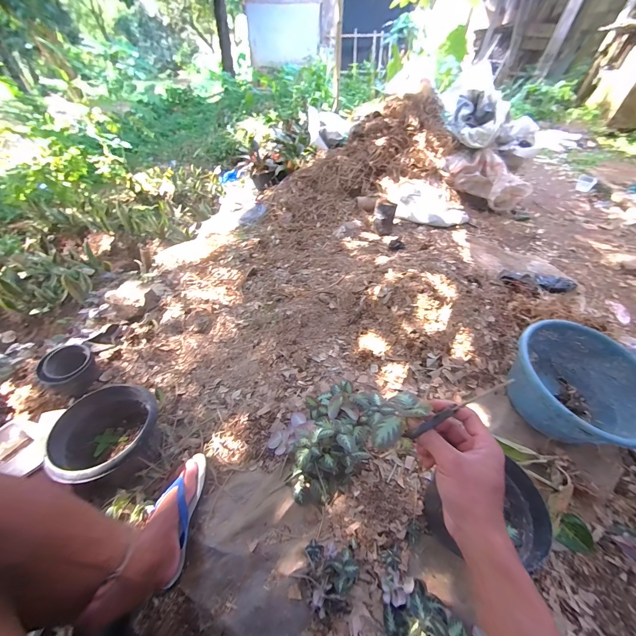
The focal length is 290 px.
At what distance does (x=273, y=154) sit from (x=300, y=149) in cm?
21.7

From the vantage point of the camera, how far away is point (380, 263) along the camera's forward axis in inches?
50.87

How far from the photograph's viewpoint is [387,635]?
0.540 m

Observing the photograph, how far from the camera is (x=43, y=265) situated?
6.737ft

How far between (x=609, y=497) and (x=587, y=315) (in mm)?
767

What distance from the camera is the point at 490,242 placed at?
63.74 inches

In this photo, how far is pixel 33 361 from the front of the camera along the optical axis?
1109mm

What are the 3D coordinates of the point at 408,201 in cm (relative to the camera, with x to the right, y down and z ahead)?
(53.5, -68.8, 170.1)

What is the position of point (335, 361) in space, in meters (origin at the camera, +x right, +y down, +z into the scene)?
(0.060, 0.144, 0.957)

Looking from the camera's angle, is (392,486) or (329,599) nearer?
(329,599)

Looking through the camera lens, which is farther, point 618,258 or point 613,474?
point 618,258

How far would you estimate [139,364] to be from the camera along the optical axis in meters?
1.048

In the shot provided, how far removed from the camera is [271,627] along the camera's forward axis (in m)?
0.549

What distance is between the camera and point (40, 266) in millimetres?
2051

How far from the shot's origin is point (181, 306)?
4.317ft

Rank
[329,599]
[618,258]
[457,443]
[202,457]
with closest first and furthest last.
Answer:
[457,443], [329,599], [202,457], [618,258]

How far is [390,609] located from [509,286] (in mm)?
1189

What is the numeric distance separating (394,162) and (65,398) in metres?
2.031

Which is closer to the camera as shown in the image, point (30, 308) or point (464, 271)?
point (464, 271)

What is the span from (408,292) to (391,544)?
717mm

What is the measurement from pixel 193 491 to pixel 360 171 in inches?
73.54

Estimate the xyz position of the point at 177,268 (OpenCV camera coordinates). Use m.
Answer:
(-0.780, -0.274, 1.595)

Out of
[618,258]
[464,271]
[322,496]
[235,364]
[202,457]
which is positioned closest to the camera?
[322,496]
